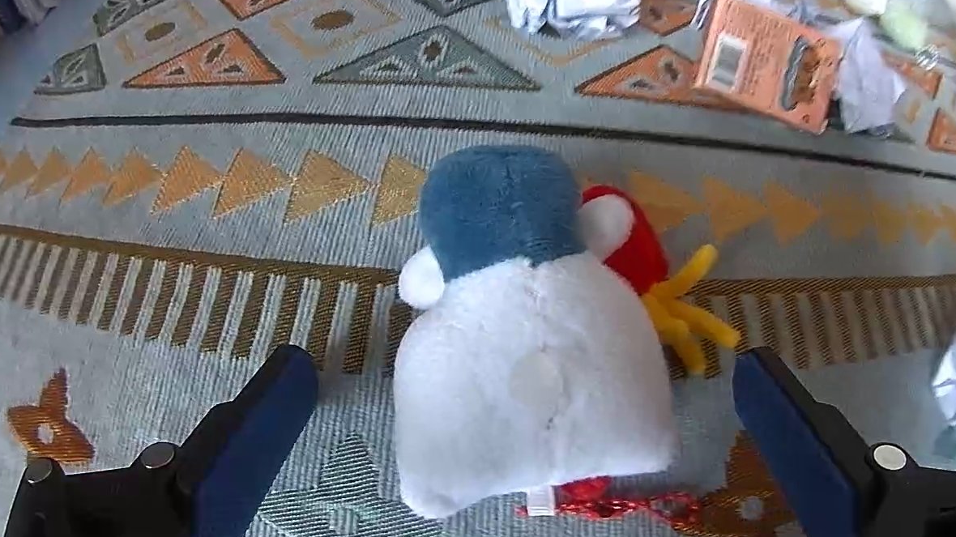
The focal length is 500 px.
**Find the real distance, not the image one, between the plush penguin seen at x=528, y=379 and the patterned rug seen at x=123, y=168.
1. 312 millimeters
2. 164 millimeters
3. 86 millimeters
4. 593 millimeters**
2

